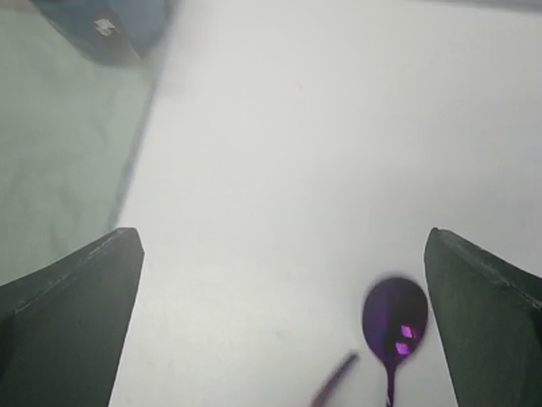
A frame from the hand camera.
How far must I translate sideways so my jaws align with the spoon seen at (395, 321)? right 0.065 metres
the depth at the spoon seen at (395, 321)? roughly 0.296 metres
